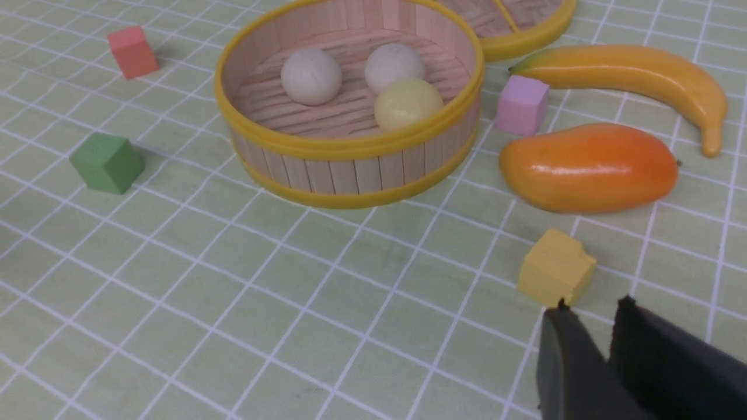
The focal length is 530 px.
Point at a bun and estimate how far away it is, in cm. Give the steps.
Position in the image: (311, 75)
Edges: (280, 80), (341, 72)
Apparent size = √((341 - 280)² + (80 - 72)²) = 62 px
Real size ≈ 5.3 cm
Depth = focal length · real size / apparent size = 530 · 5.3 / 62 = 45.3 cm
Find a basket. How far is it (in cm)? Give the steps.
Position in the image: (351, 169)
Edges: (217, 104), (480, 104)
Apparent size = 480 - 217 = 263 px
Real size ≈ 20.7 cm
Depth = focal length · real size / apparent size = 530 · 20.7 / 263 = 41.7 cm
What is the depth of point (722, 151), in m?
0.435
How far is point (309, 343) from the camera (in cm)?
34.7
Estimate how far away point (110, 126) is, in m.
0.512
